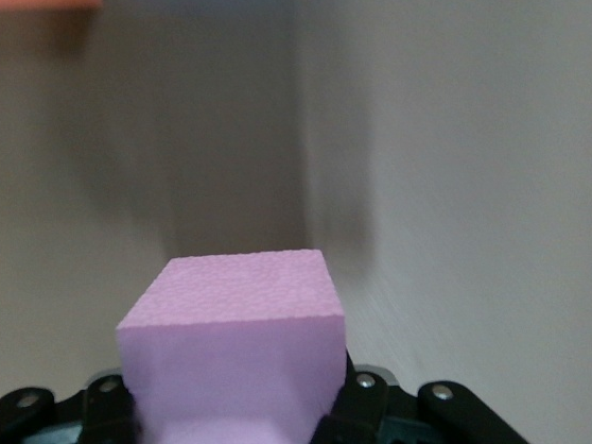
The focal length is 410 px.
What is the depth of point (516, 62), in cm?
17.7
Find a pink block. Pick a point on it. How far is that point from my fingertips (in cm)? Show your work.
Where the fingertips would meet: pixel (248, 340), depth ≈ 16.4 cm
Pink block: pixel (231, 342), depth ≈ 10.2 cm
Forward = object depth − fingertip depth = 10.2 − 16.4 = -6.2 cm
Right of the fingertips ≈ 0.0 cm
Down from the fingertips ≈ -2.2 cm
Distance = √(forward² + right² + down²) = √((-6.2)² + 0.0² + (-2.2)²) = 6.6 cm
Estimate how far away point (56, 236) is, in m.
0.196
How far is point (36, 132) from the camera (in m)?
0.191
